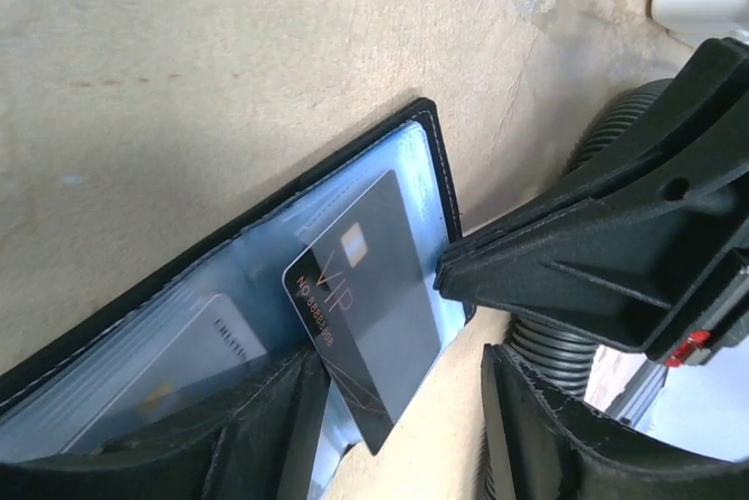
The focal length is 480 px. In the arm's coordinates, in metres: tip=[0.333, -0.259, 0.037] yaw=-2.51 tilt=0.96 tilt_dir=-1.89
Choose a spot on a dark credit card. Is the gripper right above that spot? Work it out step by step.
Dark credit card: at (353, 280)
Where the gripper would land: (369, 334)
Error right in the image ≈ -0.006 m
Error up in the image ≈ 0.021 m
Image right, in the arm's axes = (cos(yaw), sin(yaw)) = (cos(-2.51), sin(-2.51)) = (-0.807, -0.590)
Image up, in the arm's axes = (-sin(yaw), cos(yaw)) = (0.590, -0.807)
Move = error right × image right + error up × image up = -0.006 × (-0.807, -0.590) + 0.021 × (0.590, -0.807) = (0.017, -0.013) m
Target = tip + move = (0.333, -0.259) + (0.017, -0.013) = (0.350, -0.272) m
Distance to move = √(0.017² + (-0.013)²) = 0.021 m
Lined up (within 0.02 m)? 0.021 ≥ 0.02, so no
